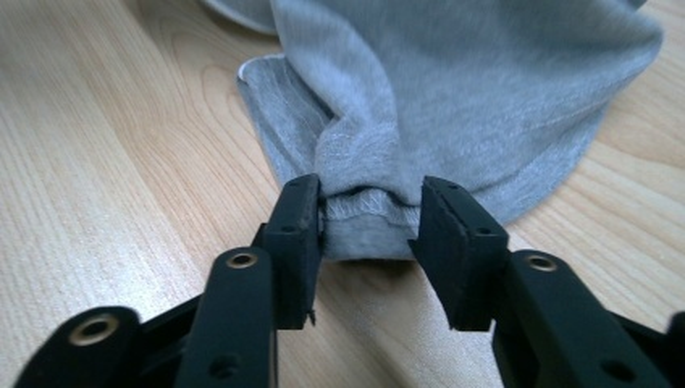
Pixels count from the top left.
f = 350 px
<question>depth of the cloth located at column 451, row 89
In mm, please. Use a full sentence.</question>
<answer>The estimated depth of the cloth located at column 451, row 89 from the camera is 144 mm.</answer>
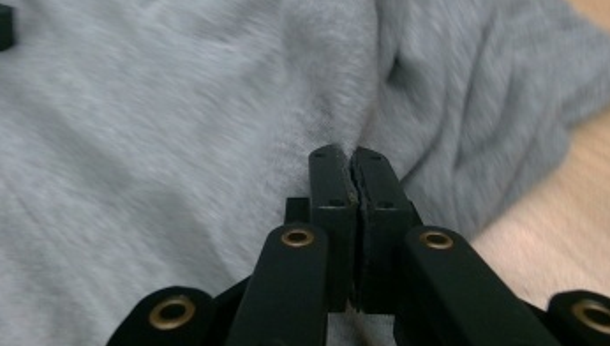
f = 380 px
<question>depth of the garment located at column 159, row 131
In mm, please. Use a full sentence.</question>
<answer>The estimated depth of the garment located at column 159, row 131 from the camera is 165 mm.</answer>
